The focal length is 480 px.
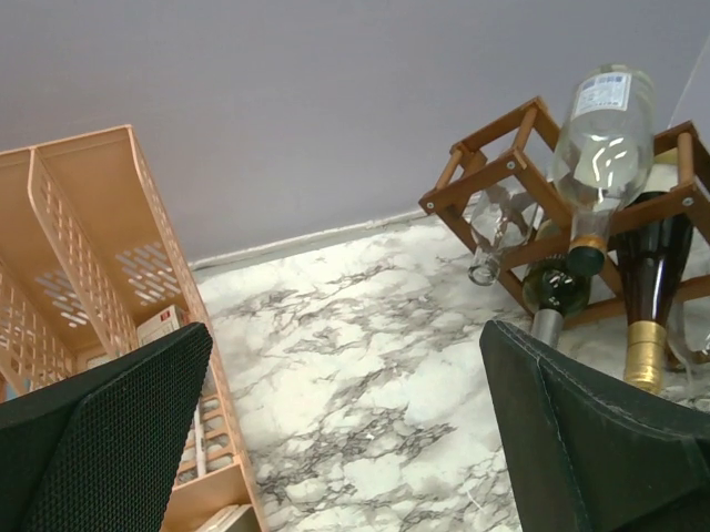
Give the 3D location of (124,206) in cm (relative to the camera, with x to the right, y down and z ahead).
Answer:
(-23.1, -5.9, 48.7)

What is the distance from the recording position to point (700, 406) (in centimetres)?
49.5

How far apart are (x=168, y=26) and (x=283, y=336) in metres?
0.366

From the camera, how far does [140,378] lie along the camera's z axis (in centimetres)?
10.4

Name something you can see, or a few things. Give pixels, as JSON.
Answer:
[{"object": "peach plastic mesh file organizer", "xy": [82, 255]}]

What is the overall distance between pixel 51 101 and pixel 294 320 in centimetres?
36.1

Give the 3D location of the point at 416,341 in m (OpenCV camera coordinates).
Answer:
(0.076, 0.094, 0.589)

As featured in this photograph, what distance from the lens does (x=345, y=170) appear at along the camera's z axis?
2.261ft

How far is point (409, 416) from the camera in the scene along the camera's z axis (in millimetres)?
518

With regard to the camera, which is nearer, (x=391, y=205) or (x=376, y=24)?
(x=376, y=24)

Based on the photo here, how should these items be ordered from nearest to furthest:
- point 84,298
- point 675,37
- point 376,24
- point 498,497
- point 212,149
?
point 84,298, point 498,497, point 376,24, point 212,149, point 675,37

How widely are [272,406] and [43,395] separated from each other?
465mm

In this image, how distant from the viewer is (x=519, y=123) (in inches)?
21.33

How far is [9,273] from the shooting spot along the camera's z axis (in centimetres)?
47.8

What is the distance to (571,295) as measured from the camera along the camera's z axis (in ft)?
1.673

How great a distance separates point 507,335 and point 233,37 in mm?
508

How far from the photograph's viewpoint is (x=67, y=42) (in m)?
0.481

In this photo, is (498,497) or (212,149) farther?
(212,149)
